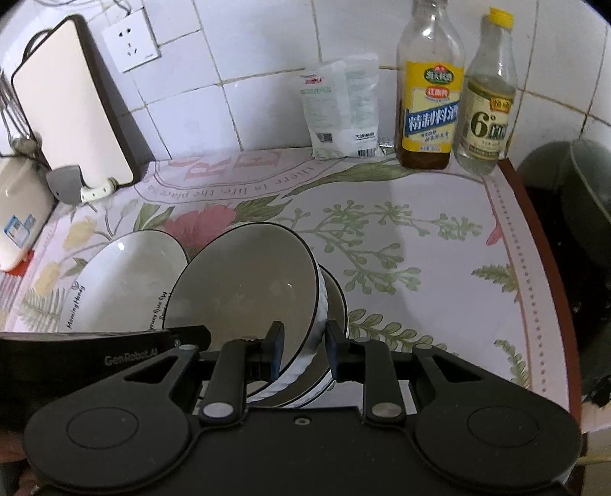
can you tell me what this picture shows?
a black two-fingered gripper is at a stack of white dishes on a kitchen counter, with two bottles, a white packet and a cutting board near the tiled wall.
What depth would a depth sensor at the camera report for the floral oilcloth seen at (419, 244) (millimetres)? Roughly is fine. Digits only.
302
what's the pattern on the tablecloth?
flowers and green leaves
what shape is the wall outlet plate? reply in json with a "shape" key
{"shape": "square"}
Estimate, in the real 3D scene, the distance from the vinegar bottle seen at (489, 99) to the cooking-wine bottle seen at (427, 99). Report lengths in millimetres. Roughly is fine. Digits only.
86
